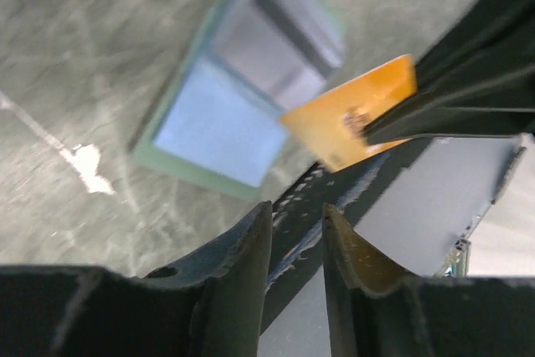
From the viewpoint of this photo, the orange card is 15.1 cm away.
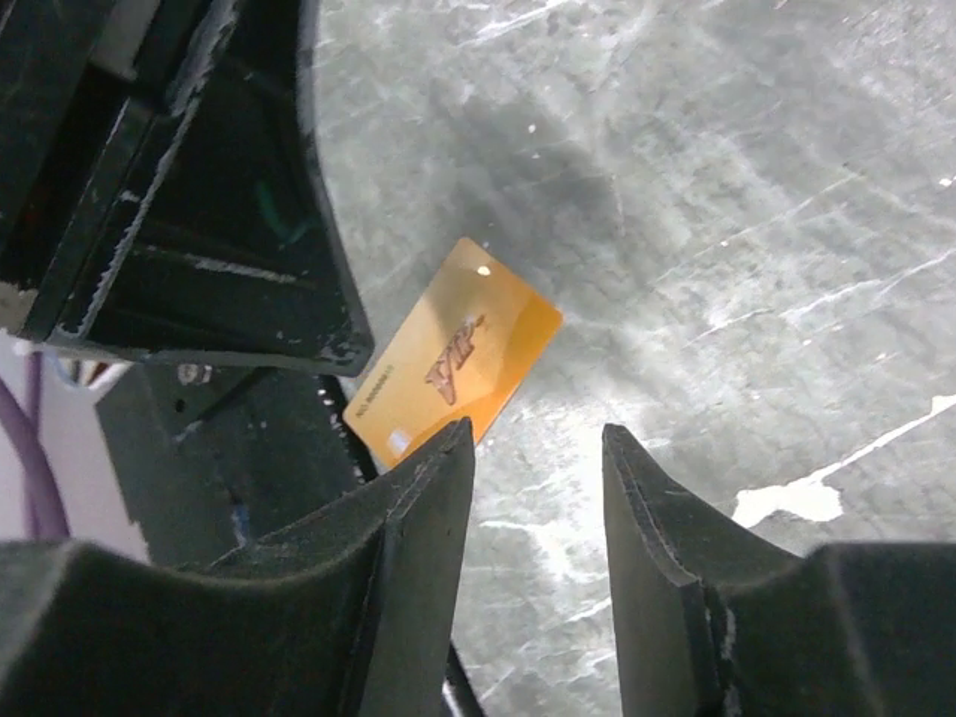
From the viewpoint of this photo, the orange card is 23.1 cm away.
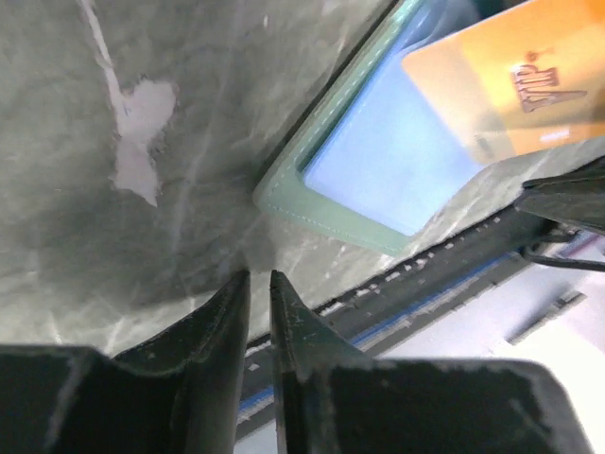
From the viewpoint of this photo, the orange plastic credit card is 11.3 cm away.
